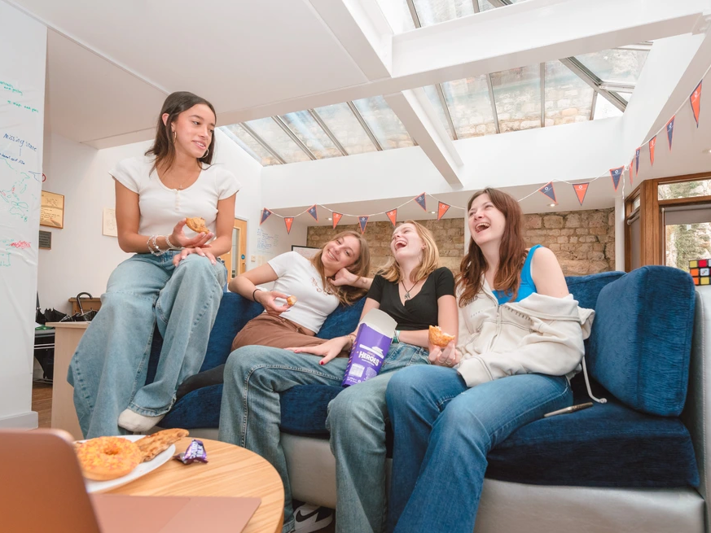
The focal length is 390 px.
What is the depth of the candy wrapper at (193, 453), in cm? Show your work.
Endpoints: (175, 457), (206, 457)
Real size ≈ 5.9 cm
Apparent size = 206 − 175 = 31 px
Depth = focal length × real size ÷ apparent size = 390 × 5.9 ÷ 31 = 74.2 cm
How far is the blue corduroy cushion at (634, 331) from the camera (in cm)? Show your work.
Endpoints: (647, 266), (647, 413)
Real size ≈ 38.5 cm
Apparent size = 413 − 266 = 147 px
Depth = focal length × real size ÷ apparent size = 390 × 38.5 ÷ 147 = 102.1 cm
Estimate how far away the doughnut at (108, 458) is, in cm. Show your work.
Endpoints: (77, 457), (142, 457)
Real size ≈ 10.6 cm
Apparent size = 142 − 77 = 65 px
Depth = focal length × real size ÷ apparent size = 390 × 10.6 ÷ 65 = 63.6 cm
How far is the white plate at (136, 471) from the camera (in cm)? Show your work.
Endpoints: (86, 490), (174, 444)
Real size ≈ 16.9 cm
Apparent size = √((174 − 86)² + (490 − 444)²) = 99 px
Depth = focal length × real size ÷ apparent size = 390 × 16.9 ÷ 99 = 66.6 cm
